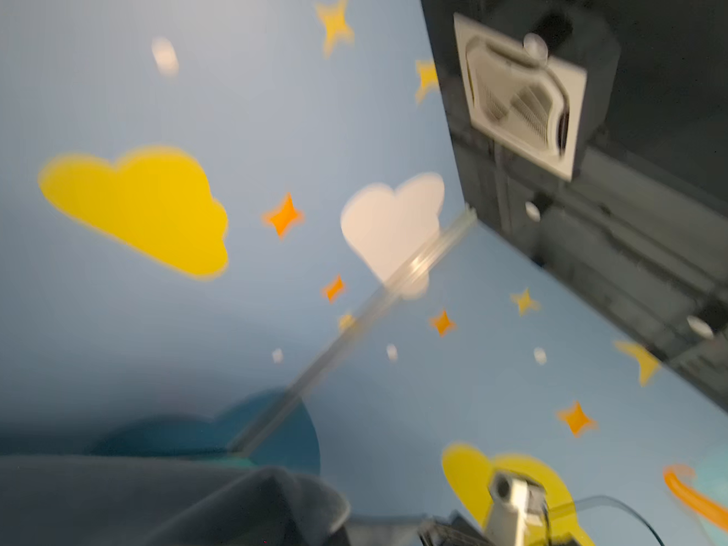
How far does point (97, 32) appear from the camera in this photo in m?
0.29

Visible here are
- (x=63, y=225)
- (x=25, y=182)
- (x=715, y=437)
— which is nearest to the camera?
(x=25, y=182)

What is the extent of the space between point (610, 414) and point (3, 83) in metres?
1.00

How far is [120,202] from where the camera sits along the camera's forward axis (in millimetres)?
376

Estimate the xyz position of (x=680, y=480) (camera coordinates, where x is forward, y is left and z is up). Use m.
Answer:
(0.710, -0.547, -0.342)

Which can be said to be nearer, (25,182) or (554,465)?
(25,182)

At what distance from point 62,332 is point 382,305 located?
26.15 inches

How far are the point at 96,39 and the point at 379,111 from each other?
368 millimetres

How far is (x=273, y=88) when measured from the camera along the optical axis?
43.1 cm

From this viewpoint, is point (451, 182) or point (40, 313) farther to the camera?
point (451, 182)

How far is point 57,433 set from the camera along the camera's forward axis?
0.51 metres

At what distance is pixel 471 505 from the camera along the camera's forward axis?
2.521 ft

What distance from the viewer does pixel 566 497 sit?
73.4 centimetres

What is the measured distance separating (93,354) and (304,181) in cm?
38.0

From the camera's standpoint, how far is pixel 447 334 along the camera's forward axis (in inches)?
35.33

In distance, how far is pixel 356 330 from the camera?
36.24 inches

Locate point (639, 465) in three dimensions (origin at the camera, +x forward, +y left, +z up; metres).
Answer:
(0.734, -0.496, -0.333)

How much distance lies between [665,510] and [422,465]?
0.41 meters

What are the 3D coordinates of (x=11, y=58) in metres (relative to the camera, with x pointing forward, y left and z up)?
(0.260, 0.274, 0.156)

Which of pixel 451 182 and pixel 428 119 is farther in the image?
pixel 451 182

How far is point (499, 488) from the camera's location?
44.6cm

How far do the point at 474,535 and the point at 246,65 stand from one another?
52.7cm

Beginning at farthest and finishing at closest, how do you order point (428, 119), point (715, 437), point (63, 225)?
point (715, 437)
point (428, 119)
point (63, 225)
